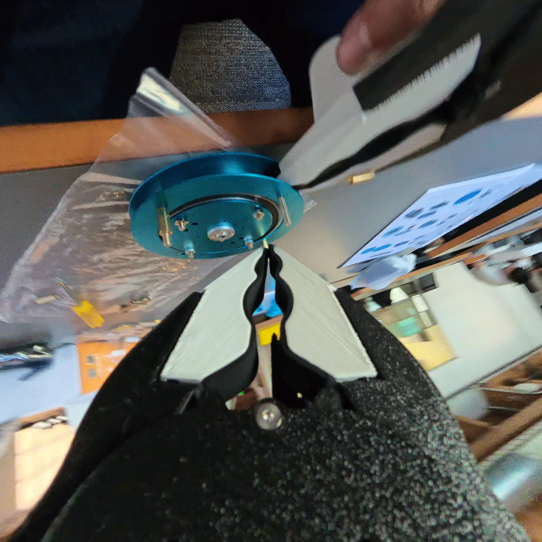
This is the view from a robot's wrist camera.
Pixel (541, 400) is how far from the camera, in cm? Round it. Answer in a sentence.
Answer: I'd estimate 313 centimeters.
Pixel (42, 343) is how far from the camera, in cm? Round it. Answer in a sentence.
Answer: I'd estimate 35 centimeters.
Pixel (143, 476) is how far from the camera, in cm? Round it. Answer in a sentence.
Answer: I'd estimate 4 centimeters.
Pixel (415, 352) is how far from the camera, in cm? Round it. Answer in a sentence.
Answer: I'd estimate 463 centimeters.
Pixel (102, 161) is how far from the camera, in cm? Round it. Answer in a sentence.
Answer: I'd estimate 12 centimeters.
